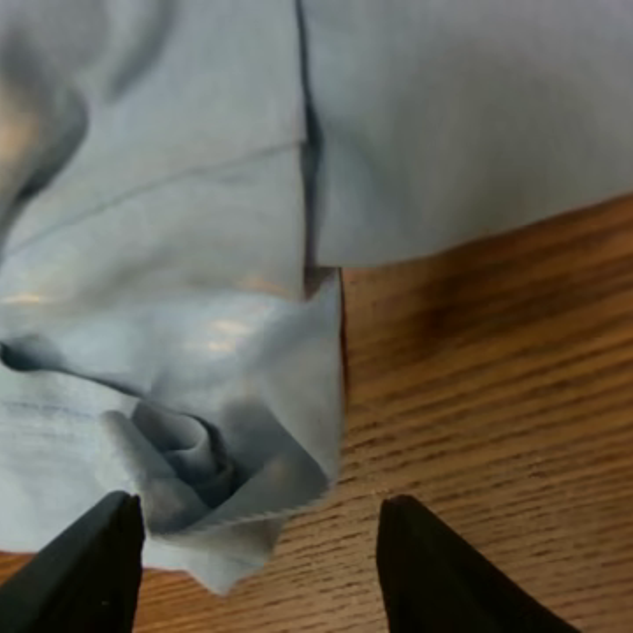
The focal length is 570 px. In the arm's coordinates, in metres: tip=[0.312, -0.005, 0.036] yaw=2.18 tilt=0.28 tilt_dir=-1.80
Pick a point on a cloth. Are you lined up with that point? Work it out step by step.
Cloth: pixel (46, 194)
Going straight down, the gripper lands at: (290, 429)
Error right in the picture: about -0.047 m
Error up in the picture: about 0.053 m
Picture right, in the arm's axes = (cos(yaw), sin(yaw)) = (cos(2.18), sin(2.18)) = (-0.572, 0.820)
Picture up, in the arm's axes = (-sin(yaw), cos(yaw)) = (-0.820, -0.572)
Move = error right * picture right + error up * picture up = -0.047 * (-0.572, 0.820) + 0.053 * (-0.820, -0.572) = (-0.017, -0.069) m
Goal = tip + move = (0.312, -0.005) + (-0.017, -0.069) = (0.295, -0.074) m
Distance to move = sqrt((-0.017)^2 + (-0.069)^2) = 0.071 m
Lined up (within 0.02 m)? 0.071 >= 0.02, so no
